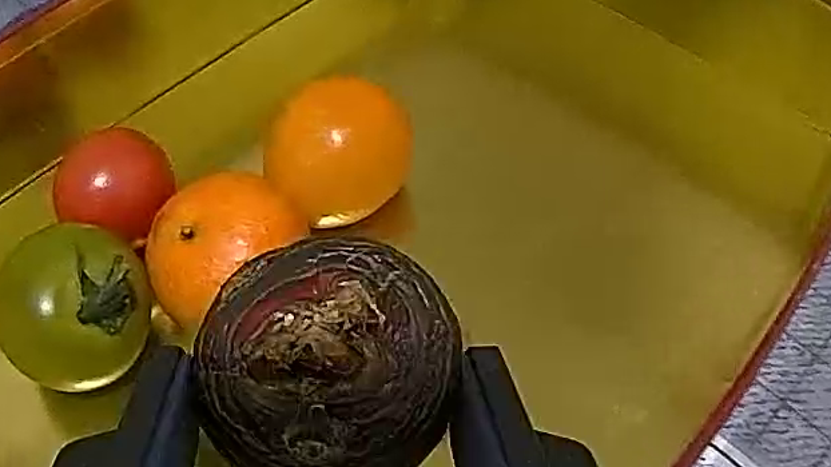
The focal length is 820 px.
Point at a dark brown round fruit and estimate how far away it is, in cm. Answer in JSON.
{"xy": [330, 346], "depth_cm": 10.3}
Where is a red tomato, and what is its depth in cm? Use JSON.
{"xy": [115, 176], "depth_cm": 18.7}
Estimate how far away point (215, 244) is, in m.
0.169
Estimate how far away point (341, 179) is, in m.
0.188
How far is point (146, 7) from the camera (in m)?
0.218
